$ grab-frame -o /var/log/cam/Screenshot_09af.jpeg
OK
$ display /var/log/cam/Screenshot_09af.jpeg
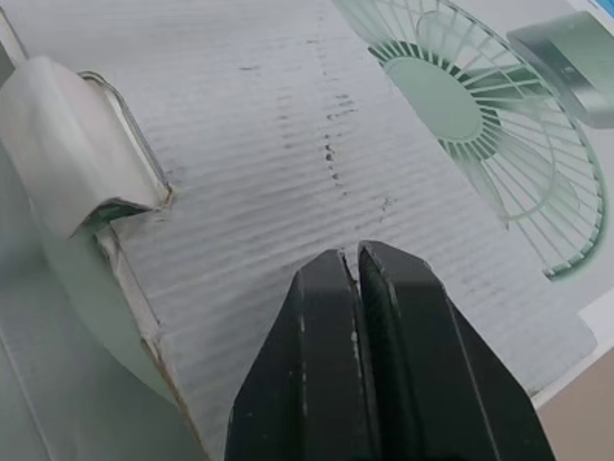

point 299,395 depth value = 2.5 inches
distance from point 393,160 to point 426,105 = 1.1 inches
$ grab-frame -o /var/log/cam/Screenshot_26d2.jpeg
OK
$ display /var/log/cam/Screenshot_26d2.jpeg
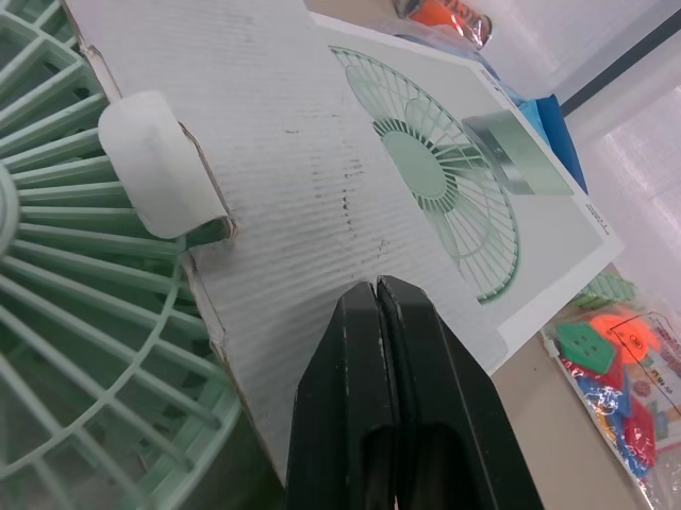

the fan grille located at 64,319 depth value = 3.1 inches
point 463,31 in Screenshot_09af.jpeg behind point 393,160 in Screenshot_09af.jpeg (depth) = 1.9 inches
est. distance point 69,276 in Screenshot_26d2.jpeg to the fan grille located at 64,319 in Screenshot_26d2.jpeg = 0.4 inches
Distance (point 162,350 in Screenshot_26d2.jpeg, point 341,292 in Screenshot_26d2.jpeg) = 1.7 inches
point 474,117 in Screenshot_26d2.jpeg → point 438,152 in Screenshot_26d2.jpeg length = 2.2 inches
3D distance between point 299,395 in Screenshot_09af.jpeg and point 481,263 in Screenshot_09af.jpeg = 2.8 inches
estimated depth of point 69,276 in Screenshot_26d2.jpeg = 3.3 inches
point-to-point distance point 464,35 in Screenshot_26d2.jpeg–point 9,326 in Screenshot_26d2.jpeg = 21.3 inches
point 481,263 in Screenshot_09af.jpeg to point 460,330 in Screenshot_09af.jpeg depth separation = 2.0 inches
